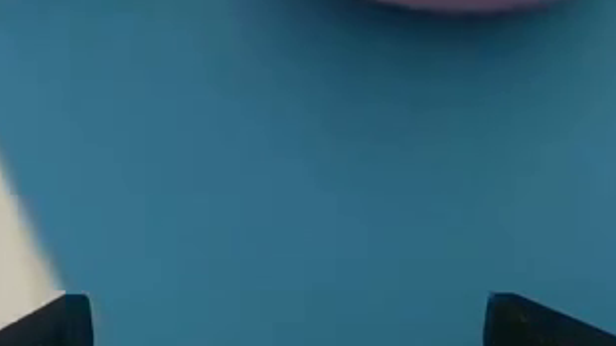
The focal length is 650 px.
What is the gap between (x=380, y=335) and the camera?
5.76 inches

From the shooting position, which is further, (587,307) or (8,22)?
(8,22)

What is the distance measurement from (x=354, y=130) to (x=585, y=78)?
6.4cm

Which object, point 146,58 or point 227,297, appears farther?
point 146,58

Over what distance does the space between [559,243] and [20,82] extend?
0.491 feet

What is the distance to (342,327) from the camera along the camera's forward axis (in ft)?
0.483

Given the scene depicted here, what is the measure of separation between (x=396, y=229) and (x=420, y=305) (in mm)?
19

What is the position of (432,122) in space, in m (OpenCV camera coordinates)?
(0.032, -0.013, 0.174)

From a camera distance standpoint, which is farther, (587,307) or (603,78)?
(603,78)

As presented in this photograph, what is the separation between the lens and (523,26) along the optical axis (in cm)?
19.1

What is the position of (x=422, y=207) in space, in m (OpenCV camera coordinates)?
(0.027, 0.009, 0.162)

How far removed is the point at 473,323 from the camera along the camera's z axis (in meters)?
0.148

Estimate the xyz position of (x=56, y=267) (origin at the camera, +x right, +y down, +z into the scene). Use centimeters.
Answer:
(-6.2, 2.3, 15.3)

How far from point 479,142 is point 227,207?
67mm

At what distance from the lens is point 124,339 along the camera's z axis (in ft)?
0.474

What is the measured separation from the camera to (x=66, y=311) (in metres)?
0.092

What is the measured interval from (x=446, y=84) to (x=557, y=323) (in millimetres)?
97

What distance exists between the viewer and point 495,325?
10.7 cm

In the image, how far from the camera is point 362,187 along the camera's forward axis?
6.47 inches

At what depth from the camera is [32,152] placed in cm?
16.8
